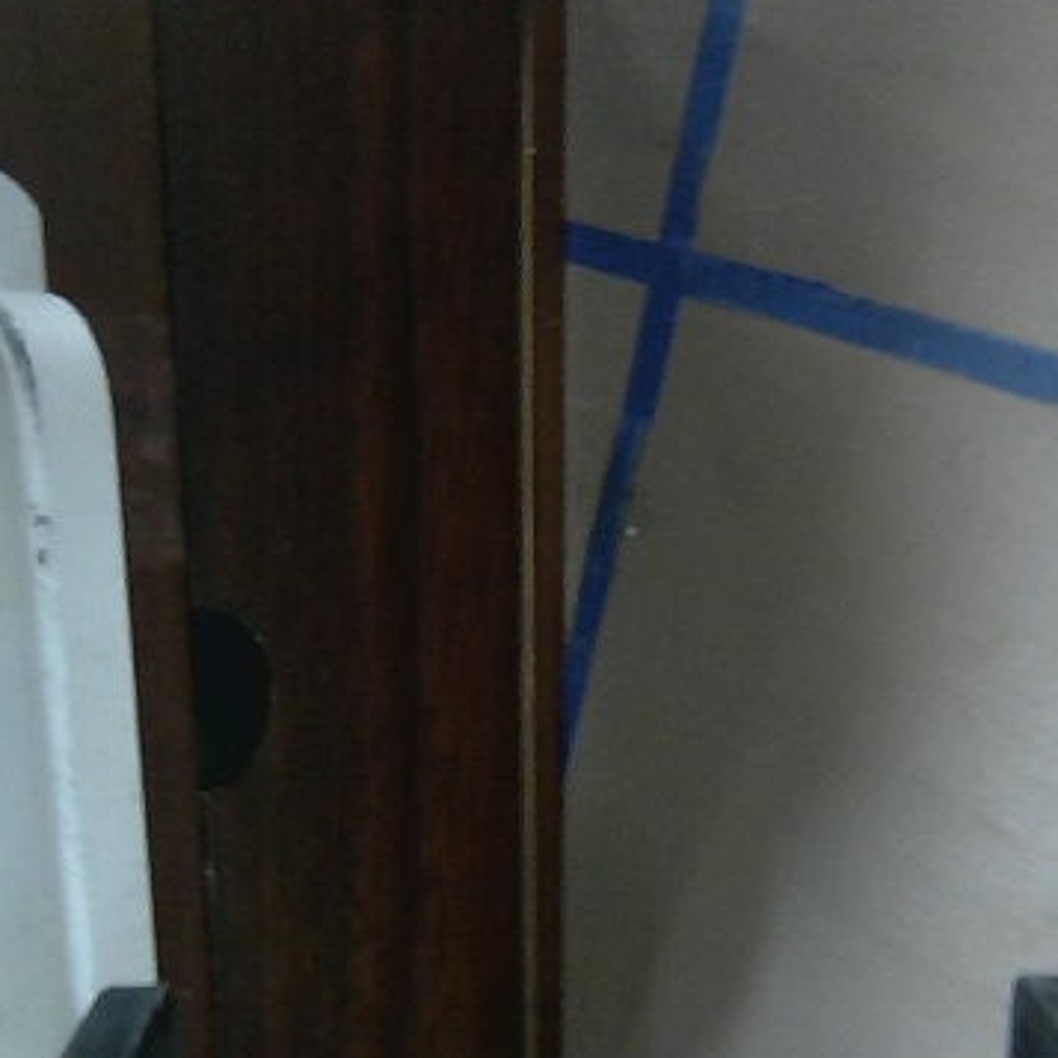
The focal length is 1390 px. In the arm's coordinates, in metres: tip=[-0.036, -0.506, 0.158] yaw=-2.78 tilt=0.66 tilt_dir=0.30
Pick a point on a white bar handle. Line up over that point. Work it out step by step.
White bar handle: at (1, 413)
Spot straight below the gripper: (1037, 748)
Offset right in the image: about -0.119 m
Offset up in the image: about 0.070 m
Image right, in the arm's axes = (cos(yaw), sin(yaw)) = (cos(-2.78), sin(-2.78)) = (-0.935, -0.354)
Image up, in the arm's axes = (-sin(yaw), cos(yaw)) = (0.354, -0.935)
Move = offset right * image right + offset up * image up = -0.119 * (-0.935, -0.354) + 0.070 * (0.354, -0.935) = (0.136, -0.023) m
Goal = tip + move = (-0.036, -0.506) + (0.136, -0.023) = (0.100, -0.529) m
Length of the move = sqrt(0.136^2 + (-0.023)^2) = 0.138 m
Already lined up (within 0.02 m)? 0.138 >= 0.02, so no
